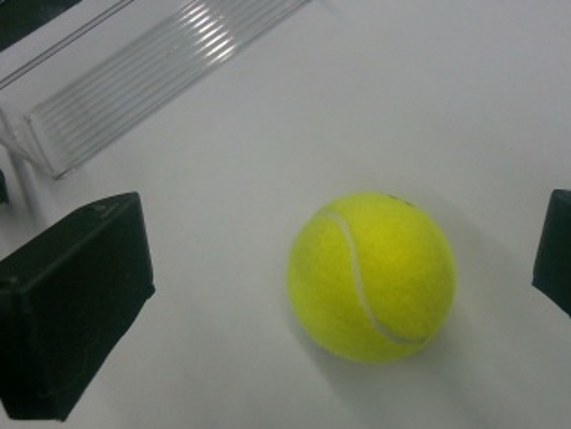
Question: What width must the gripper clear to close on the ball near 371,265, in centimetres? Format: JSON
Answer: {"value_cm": 6.1}

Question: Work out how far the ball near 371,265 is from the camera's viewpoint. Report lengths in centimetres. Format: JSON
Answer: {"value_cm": 12.8}

